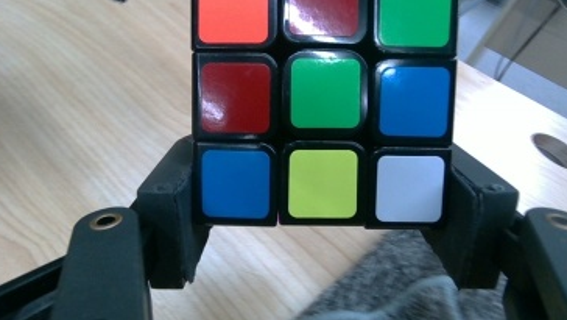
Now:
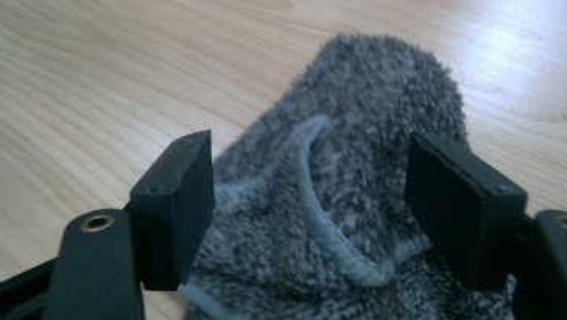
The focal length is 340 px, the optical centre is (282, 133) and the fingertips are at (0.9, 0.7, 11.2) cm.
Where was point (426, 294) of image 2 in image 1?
out of view
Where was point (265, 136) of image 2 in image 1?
[379, 273]
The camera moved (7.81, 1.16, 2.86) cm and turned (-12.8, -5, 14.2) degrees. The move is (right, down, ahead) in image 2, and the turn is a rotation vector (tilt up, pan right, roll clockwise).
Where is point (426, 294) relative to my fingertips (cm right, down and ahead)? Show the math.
Same point in image 1: out of view, so can't triangulate
Depth by eye ≈ 9.8 cm
Right of the camera = (x − centre x) × depth / focal length = (426 − 282) × 9.8 / 340 = 4.2 cm
Down from the camera = (y − centre y) × depth / focal length = (294 − 133) × 9.8 / 340 = 4.6 cm
From the fingertips = (right, down, depth) − fingertips = (4.2, 4.6, 9.8) − (0.9, 0.7, 11.2) = (3.3, 3.9, -1.4) cm
Would closing now pinch that exact spot? no
